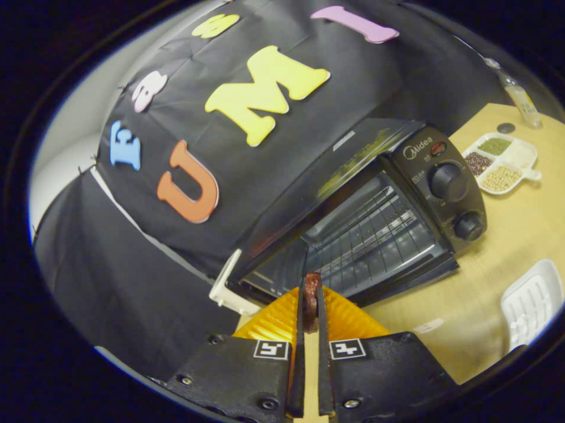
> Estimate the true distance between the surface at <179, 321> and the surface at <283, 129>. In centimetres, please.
96.4
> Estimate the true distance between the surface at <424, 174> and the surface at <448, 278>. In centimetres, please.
17.2
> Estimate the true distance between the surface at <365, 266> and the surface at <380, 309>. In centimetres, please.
8.8
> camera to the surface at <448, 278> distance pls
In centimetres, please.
15.9
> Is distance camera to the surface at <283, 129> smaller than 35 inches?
Yes.
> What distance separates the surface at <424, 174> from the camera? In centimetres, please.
12.4
